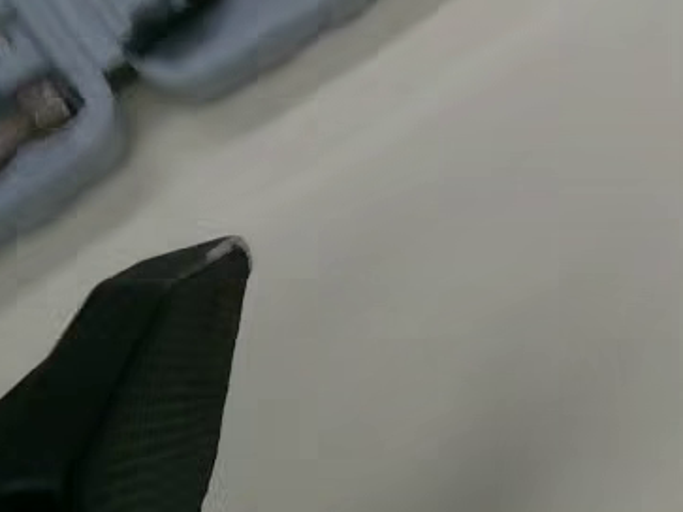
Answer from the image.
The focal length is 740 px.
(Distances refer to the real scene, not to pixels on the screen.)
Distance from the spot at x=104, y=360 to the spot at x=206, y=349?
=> That's roughly 1.9 centimeters.
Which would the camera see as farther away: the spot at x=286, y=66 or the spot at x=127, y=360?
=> The spot at x=286, y=66, it's more distant.
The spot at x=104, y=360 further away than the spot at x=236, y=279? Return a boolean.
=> false
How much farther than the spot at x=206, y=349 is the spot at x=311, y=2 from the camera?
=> The spot at x=311, y=2 is farther by 11.4 centimeters.
